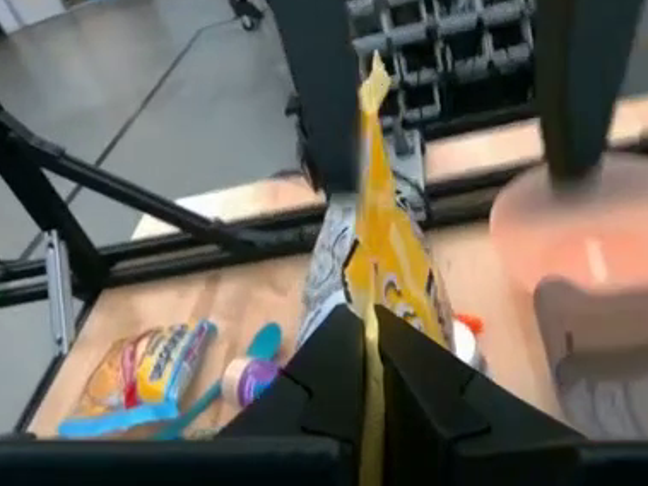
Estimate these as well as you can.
The depth of the yellow food packet seen at column 373, row 254 is 4.6in.
The surface at column 55, row 254 appears at a camera distance of 26.4in.
The estimated depth of the surface at column 506, row 178 from the camera is 24.8in.
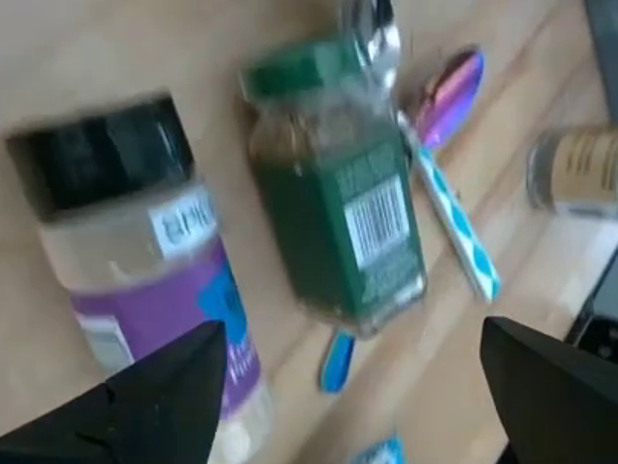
The depth of the surface at column 583, row 313 is 16.1in.
The black lid seen at column 106, row 157 appears at a camera distance of 4.6in.
The estimated depth of the surface at column 29, row 167 from the camera is 4.5in.
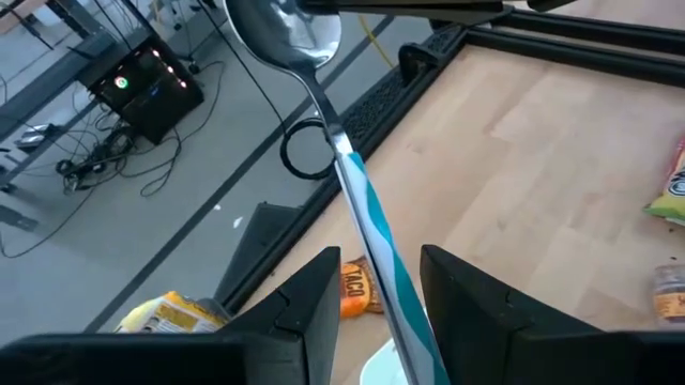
The depth of the surface at column 223, row 145 is 79.2in.
The surface at column 461, row 369 appears at a camera distance of 3.0in.
The estimated depth of the surface at column 185, row 286 from the camera is 61.1in.
